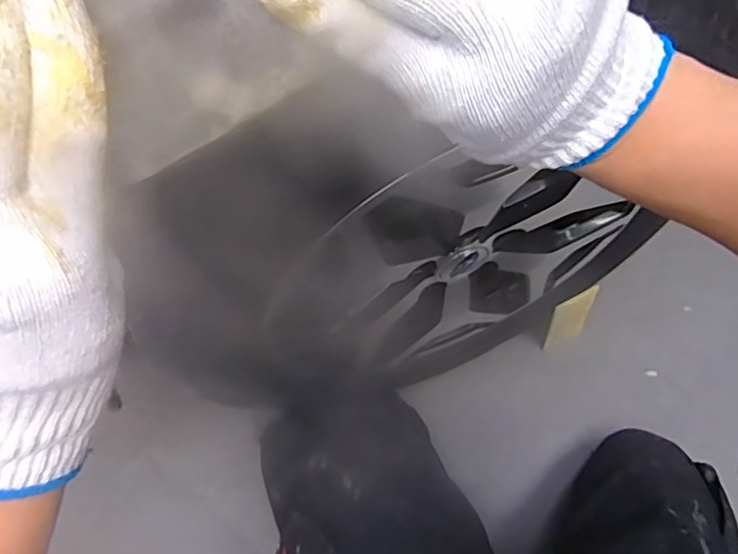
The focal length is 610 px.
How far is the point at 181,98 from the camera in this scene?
234 mm

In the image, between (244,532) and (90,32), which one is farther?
(244,532)

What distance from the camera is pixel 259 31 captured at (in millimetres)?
227

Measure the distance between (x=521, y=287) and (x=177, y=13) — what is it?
0.660 meters

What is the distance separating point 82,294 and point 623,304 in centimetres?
89.5

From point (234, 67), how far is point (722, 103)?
19.6 cm

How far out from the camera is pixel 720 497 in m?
0.732

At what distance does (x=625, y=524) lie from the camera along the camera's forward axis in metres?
0.646

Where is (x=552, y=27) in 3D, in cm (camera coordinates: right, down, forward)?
(5.9, -8.0, 19.5)

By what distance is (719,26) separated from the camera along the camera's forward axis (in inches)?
18.63

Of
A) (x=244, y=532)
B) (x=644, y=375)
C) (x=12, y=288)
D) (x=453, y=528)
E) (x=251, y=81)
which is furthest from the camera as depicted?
(x=644, y=375)

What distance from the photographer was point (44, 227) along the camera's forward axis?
0.201 m

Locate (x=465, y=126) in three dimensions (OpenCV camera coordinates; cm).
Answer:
(3.4, -5.3, 21.4)

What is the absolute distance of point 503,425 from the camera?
1014mm

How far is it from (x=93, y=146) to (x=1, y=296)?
0.188 feet

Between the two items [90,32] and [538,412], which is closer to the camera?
[90,32]

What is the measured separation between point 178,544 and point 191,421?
0.171 metres

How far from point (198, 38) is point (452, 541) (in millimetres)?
526

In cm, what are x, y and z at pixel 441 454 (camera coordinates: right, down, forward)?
(12.2, 29.6, 101.1)

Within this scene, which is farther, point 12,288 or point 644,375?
point 644,375

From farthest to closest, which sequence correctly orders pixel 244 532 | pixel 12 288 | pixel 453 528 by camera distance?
pixel 244 532 > pixel 453 528 > pixel 12 288

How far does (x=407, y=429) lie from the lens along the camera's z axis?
0.686 metres

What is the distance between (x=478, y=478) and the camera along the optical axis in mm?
1014
